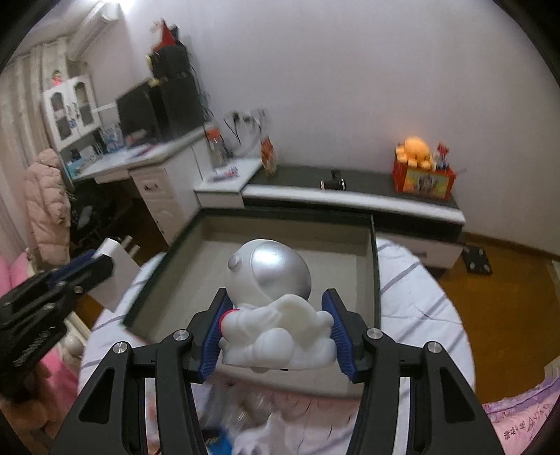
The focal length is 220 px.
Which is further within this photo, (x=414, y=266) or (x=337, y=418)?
(x=414, y=266)

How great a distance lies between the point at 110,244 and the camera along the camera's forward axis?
0.14 meters

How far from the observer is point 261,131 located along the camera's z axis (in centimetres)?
120.3

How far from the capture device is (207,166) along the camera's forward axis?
4.096 ft

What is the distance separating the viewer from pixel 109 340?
0.757 ft

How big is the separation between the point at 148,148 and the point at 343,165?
46.80 inches

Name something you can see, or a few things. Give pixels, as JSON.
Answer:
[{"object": "astronaut figurine", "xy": [270, 301]}]

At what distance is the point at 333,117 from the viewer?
1022mm

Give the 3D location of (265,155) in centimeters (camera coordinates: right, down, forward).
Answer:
(-6.0, -46.2, 112.5)

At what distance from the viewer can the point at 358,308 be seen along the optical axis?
241mm

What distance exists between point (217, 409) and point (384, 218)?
0.99 meters

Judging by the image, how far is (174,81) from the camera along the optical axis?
845mm

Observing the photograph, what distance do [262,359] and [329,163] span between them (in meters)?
1.29

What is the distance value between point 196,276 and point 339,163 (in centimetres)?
113.9

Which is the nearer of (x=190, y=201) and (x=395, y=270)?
(x=395, y=270)

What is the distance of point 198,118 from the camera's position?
3.657 feet

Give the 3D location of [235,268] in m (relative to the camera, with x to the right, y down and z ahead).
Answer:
(-0.021, 0.015, 0.109)

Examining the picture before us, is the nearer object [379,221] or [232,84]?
[379,221]
